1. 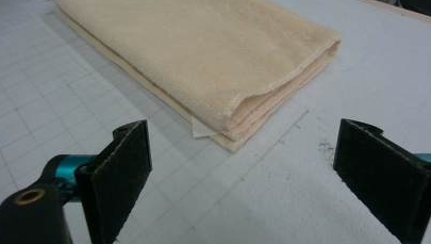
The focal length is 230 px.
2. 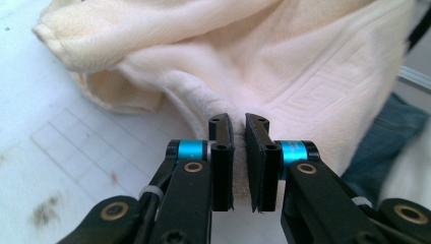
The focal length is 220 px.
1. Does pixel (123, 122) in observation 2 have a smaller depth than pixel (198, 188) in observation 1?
No.
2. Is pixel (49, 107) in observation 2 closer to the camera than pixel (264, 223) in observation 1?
No.
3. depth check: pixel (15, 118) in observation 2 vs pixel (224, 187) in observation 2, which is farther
Pixel (15, 118) in observation 2.
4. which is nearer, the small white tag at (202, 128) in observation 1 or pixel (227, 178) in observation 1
Pixel (227, 178) in observation 1.
